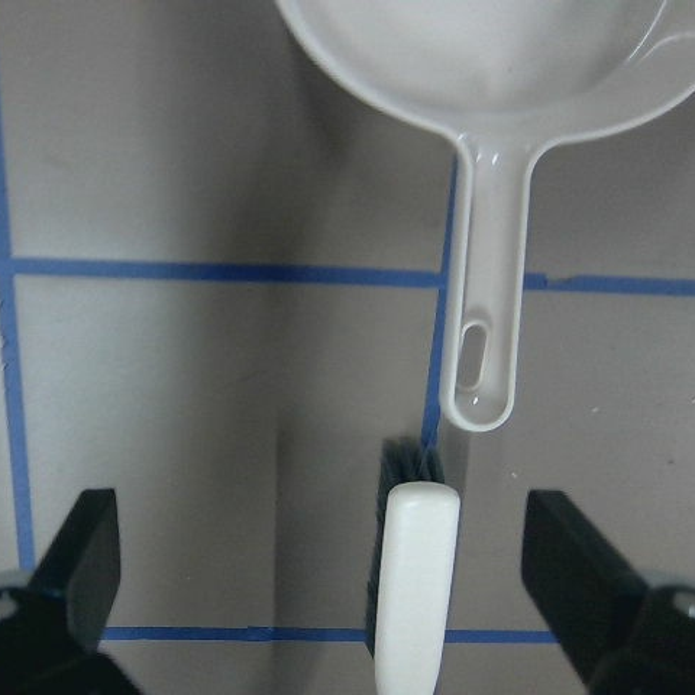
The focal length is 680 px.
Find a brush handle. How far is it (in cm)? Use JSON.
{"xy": [422, 514], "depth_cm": 34.7}
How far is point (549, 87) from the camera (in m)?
0.339
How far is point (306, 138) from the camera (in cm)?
34.6
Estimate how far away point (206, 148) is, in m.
0.345
